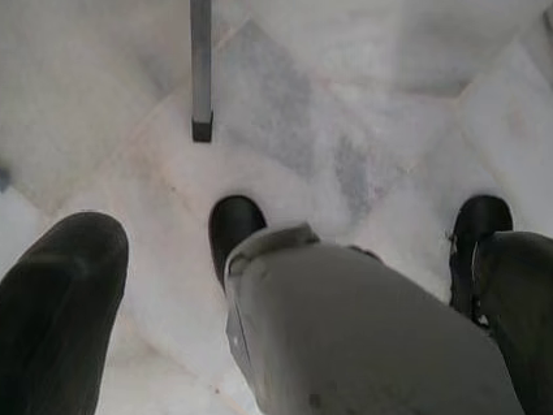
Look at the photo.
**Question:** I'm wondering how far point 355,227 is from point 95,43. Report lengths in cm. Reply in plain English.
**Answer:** distance from point 95,43 to point 355,227 is roughly 36.6 cm

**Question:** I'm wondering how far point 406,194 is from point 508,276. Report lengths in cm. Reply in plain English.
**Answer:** distance from point 508,276 to point 406,194 is roughly 55.2 cm

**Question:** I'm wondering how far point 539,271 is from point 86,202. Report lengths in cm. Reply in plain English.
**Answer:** distance from point 86,202 to point 539,271 is roughly 57.4 cm

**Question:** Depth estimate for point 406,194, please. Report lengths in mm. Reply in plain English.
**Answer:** Point 406,194 sits 632 mm from the camera.

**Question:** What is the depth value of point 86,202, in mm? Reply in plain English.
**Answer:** From the viewpoint of this photo, point 86,202 is 597 mm away.

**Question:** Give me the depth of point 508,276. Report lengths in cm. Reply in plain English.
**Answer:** Point 508,276 lies at roughly 9.3 cm from the camera.

